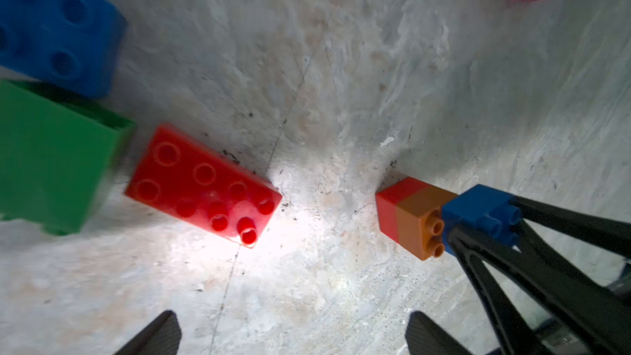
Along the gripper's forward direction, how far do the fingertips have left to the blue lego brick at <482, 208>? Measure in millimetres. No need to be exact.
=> about 53 millimeters
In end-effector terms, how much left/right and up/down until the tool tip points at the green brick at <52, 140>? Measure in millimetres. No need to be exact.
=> 80 millimeters to the left and 64 millimeters up
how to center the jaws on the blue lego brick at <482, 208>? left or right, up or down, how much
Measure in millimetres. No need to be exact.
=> 107 millimeters to the right and 14 millimeters up
